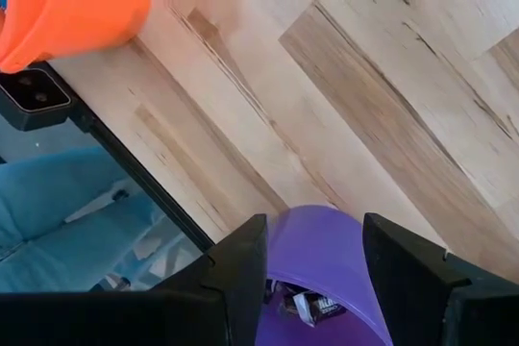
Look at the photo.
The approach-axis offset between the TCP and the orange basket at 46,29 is 8.7 centimeters.
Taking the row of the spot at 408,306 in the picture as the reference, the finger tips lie above it.
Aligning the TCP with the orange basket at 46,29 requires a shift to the left.
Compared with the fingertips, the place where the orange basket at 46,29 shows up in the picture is higher.
